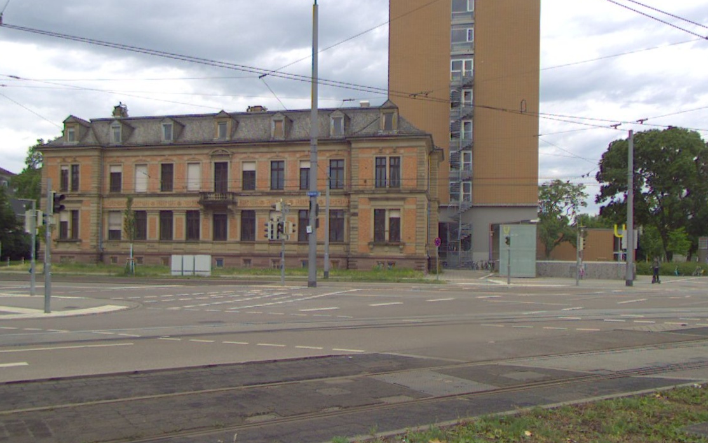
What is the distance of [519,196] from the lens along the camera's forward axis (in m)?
77.3

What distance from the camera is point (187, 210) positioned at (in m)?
57.2

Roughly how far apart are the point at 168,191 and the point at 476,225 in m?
39.2

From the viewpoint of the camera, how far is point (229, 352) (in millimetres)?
8907

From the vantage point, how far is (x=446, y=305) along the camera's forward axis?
18938mm

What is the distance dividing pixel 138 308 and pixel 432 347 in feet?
31.6

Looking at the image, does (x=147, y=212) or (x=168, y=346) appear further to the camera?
(x=147, y=212)

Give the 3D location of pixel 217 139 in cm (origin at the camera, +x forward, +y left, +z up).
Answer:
(5445, 1206, 693)

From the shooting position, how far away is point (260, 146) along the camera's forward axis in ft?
178

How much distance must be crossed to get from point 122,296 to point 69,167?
40.2 m

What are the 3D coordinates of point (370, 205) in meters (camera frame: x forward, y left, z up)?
(51.88, -1.27, 1.27)

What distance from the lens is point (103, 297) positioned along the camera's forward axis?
20.1 m

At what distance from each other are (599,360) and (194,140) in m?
49.4

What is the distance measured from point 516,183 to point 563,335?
67.4m

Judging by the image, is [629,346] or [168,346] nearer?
[168,346]

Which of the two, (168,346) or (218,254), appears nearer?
(168,346)

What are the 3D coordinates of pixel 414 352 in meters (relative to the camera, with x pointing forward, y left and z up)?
(9.54, -0.89, -1.91)

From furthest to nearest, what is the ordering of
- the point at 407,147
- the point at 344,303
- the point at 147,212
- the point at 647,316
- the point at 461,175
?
the point at 461,175
the point at 147,212
the point at 407,147
the point at 344,303
the point at 647,316

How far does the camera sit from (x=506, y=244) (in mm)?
52784

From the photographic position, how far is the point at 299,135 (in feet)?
175

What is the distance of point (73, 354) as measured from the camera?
28.0ft

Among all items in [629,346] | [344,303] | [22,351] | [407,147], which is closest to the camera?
[22,351]

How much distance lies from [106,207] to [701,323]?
51737mm
